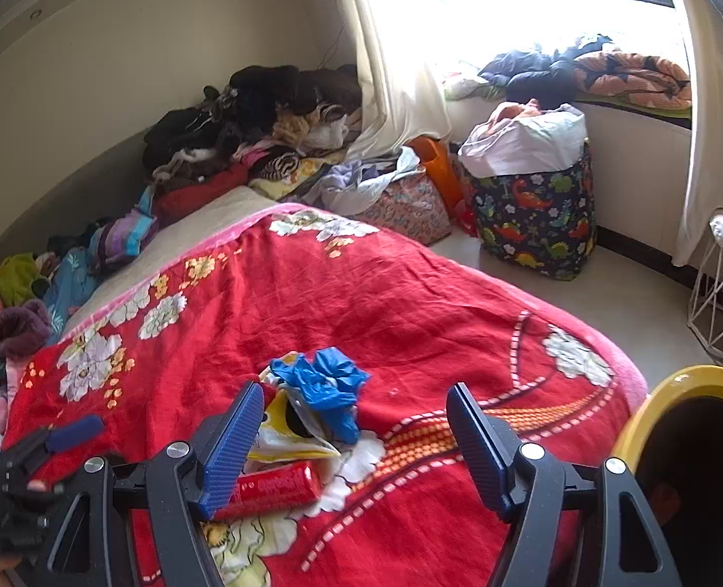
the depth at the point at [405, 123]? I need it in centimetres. About 150.5cm.
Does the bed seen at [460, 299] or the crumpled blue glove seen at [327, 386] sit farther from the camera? The bed sits farther back.
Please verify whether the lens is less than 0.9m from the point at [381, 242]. Yes
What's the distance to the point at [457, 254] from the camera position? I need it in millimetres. 1369mm from the camera.
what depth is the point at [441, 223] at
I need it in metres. Somewhere near 1.482m.
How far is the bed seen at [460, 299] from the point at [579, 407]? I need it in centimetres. Just about 16.6cm.
